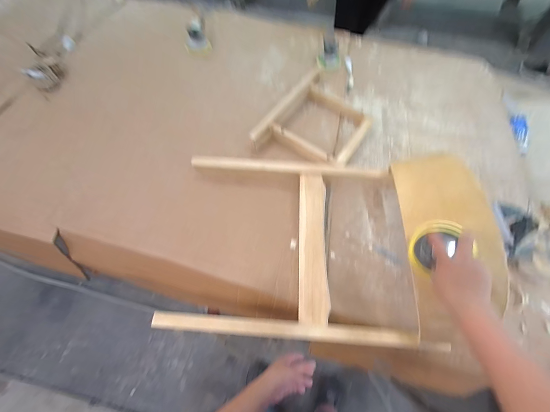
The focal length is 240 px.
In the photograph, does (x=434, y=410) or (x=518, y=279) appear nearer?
(x=518, y=279)

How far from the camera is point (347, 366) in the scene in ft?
3.739

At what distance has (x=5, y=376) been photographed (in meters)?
1.226

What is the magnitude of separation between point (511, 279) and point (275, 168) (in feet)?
2.656

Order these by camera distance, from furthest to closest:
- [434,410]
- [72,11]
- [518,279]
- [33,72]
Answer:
[434,410] → [72,11] → [33,72] → [518,279]

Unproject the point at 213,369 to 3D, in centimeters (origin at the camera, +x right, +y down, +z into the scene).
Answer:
(-30.5, 80.7, 116.9)

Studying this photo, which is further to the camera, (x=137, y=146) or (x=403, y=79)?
(x=403, y=79)

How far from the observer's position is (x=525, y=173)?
3.038 ft

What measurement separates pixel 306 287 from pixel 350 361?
727 millimetres

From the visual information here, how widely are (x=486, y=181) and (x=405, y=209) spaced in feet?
1.795

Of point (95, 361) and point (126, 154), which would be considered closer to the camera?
point (126, 154)

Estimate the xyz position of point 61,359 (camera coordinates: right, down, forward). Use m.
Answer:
(-1.085, 0.784, 1.210)

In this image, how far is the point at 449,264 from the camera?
0.405m

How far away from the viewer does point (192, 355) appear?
1189 mm

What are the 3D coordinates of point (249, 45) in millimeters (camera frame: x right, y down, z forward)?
(-119, -764, 1126)

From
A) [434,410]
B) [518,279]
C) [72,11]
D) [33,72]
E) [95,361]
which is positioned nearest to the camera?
[518,279]

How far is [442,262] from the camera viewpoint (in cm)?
41.3

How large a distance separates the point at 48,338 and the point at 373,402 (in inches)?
67.20

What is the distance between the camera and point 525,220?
658mm

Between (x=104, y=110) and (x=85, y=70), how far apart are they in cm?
22.1

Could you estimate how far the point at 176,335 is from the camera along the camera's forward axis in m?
1.229

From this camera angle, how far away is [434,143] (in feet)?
3.064

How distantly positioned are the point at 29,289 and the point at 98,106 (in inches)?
46.94
